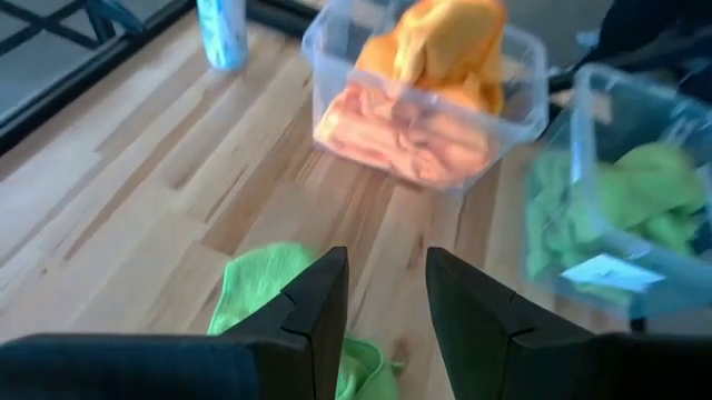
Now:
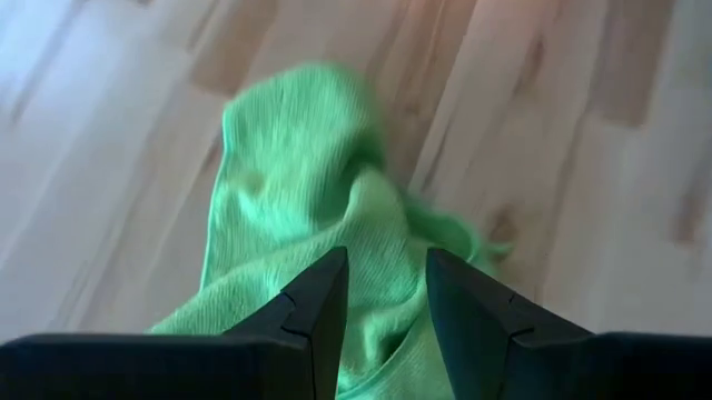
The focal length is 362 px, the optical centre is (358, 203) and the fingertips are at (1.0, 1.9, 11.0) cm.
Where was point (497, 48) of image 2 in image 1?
[397, 239]
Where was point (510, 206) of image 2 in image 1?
[405, 337]
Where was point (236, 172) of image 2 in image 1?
[230, 308]
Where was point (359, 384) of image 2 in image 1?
out of view
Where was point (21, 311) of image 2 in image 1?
out of view
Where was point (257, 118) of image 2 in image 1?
[249, 272]
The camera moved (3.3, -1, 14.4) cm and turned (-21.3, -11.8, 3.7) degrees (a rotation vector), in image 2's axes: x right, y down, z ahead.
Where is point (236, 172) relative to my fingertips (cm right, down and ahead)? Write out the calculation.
Same point in image 1: (230, 308)
Lens distortion: small
Without the rotation = (230, 308) rotated by (21.3, 11.8, -3.7) degrees = (315, 174)
Parallax in x = 315 - 236 = 79 px
Pixels from centre = 315 - 358 = -43 px
Depth = (focal length · move right - pixels from centre · move ahead) / parallax = (362 · 3.3 - (-43) · 14.4) / 79 = (1194.6 - (-619.2)) / 79 = 1813.8 / 79 = 23.0 cm
Right of the camera = (x - centre x) · depth / focal length = (236 - 358) · 23.0 / 362 = -7.8 cm
Down from the camera = (y - centre y) · depth / focal length = (172 - 203) · 23.0 / 362 = -2.0 cm
Offset = (right, down, depth) - fingertips = (-7.8, -2.0, 23.0) - (1.0, 1.9, 11.0) = (-8.8, -3.9, 12.0) cm
Would the fingertips close on that exact spot? no
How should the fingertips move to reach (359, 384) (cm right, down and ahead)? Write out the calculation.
Same point in image 1: out of view, so can't triangulate
Estimated depth ≈ 17.9 cm
Right of the camera = (x - centre x) · depth / focal length = (359 - 358) · 17.9 / 362 = 0.0 cm
Down from the camera = (y - centre y) · depth / focal length = (384 - 203) · 17.9 / 362 = 8.9 cm
Offset = (right, down, depth) - fingertips = (0.0, 8.9, 17.9) - (1.0, 1.9, 11.0) = (-1.0, 7.0, 6.9) cm
Would the fingertips close on that exact spot? no
